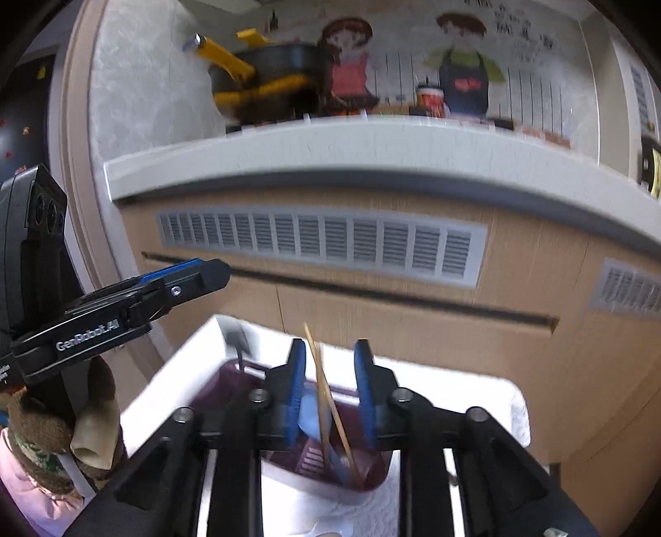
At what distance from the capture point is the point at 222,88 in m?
0.407

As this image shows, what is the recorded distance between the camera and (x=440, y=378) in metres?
0.334

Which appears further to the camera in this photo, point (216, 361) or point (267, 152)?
point (216, 361)

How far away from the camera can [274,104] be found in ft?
1.436

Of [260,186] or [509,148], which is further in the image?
[260,186]

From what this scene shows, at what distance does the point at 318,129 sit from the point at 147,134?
63.0cm

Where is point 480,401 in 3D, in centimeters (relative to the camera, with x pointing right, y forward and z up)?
(21.6, 28.6, -17.2)

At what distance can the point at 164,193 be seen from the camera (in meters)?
0.401

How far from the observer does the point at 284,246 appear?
0.355 meters

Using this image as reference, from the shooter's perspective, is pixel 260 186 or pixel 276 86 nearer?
pixel 260 186

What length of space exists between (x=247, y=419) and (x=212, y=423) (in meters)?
0.014

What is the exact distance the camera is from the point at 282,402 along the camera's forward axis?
0.085 m

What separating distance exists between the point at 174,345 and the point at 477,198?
2.910 feet

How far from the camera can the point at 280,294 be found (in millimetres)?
410

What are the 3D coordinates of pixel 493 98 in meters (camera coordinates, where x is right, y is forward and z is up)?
(0.502, 0.504, 0.555)

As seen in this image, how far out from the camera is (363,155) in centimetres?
23.5

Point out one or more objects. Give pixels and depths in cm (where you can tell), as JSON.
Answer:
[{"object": "pale blue utensil", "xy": [310, 413], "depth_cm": 20.1}, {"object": "white cloth", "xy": [454, 396], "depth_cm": 30.1}, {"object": "dark purple holder", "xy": [313, 462]}]

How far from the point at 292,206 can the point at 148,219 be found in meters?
0.391
